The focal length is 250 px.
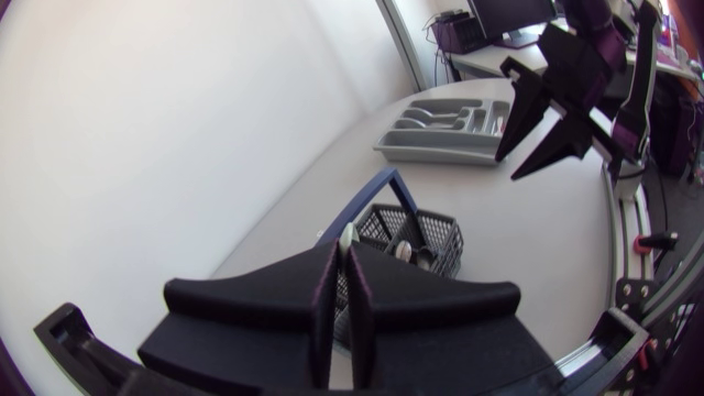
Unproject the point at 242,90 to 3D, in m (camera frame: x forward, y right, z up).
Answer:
(0.702, -0.310, 0.277)

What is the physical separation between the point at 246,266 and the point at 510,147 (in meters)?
0.649

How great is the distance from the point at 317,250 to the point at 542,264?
39.2 cm

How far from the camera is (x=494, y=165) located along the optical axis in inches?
19.29

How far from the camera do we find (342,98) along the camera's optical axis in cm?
100.3

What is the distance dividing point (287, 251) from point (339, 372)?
1.117ft

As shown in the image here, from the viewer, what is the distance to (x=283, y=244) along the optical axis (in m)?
0.621

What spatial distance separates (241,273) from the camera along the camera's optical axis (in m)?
0.601

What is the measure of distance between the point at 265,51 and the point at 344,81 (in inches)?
15.08

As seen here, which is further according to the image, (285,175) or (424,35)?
(424,35)

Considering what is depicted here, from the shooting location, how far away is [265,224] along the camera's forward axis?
73.1 cm

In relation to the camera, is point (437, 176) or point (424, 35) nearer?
point (437, 176)

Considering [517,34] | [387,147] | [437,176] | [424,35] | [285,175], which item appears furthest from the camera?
[424,35]

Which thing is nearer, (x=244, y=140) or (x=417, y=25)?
(x=244, y=140)

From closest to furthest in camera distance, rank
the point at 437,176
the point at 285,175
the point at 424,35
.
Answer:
1. the point at 437,176
2. the point at 285,175
3. the point at 424,35

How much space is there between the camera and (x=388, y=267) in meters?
0.070

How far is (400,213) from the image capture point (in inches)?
14.96

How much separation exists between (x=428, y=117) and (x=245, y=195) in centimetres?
62.2

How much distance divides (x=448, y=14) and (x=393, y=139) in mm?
997

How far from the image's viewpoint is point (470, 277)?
0.340 meters

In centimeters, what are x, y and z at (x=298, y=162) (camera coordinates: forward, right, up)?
(87.4, -15.3, 6.1)

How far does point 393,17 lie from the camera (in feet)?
2.698

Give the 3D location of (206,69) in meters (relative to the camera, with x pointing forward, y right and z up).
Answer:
(0.608, -0.400, 0.324)
